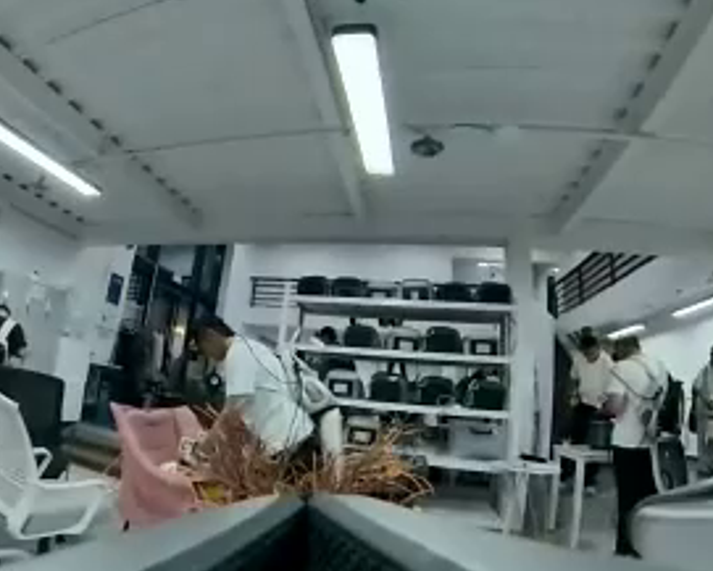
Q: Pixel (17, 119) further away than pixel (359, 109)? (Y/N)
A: Y
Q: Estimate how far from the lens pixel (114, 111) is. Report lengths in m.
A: 2.38 meters
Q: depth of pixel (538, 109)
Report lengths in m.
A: 2.33 meters
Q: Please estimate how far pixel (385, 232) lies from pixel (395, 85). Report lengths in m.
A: 1.71 meters
